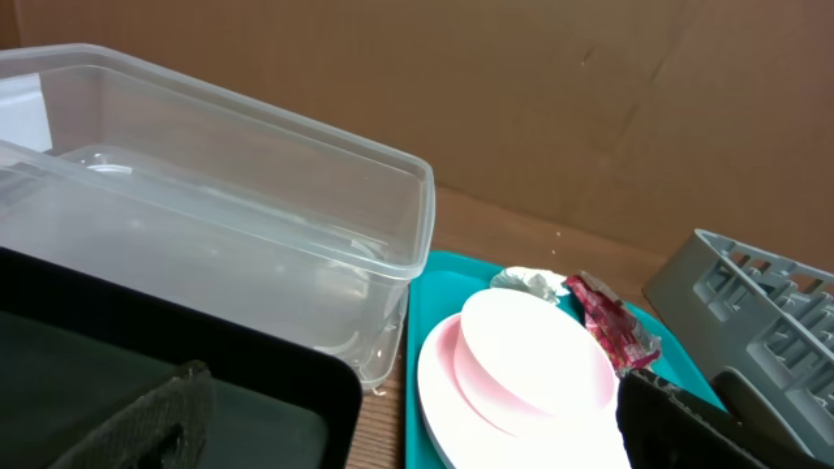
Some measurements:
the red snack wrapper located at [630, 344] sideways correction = right by 7.6 inches
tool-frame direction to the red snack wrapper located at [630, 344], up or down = down
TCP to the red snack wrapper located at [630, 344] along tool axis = 9.1 inches
